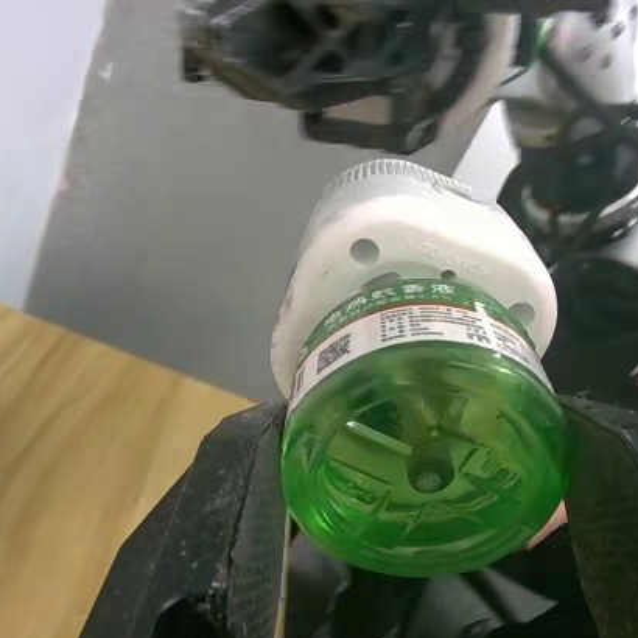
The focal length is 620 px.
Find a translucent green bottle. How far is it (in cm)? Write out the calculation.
Pixel: (425, 444)
Edges: (425, 280), (425, 574)
Size in the image = 574 - 280 = 294 px
Real size ≈ 4.6 cm
Depth = focal length × real size / size in the image = 620 × 4.6 / 294 = 9.7 cm
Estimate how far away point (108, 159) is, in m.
0.636
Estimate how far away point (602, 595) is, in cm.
7.9
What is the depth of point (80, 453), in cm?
39.2
